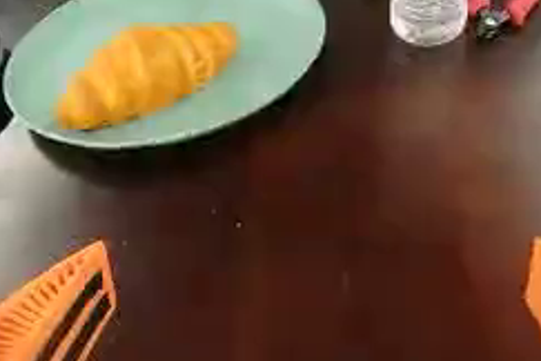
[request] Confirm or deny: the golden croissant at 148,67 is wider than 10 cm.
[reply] No.
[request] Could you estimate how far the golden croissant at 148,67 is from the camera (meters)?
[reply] Around 0.364 m.
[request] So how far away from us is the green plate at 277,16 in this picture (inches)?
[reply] Its depth is about 17.7 in.
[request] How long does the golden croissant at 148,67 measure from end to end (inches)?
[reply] Roughly 5.1 in at its longest.
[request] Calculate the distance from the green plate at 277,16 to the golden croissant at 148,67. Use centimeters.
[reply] Around 13.2 cm, point to point.
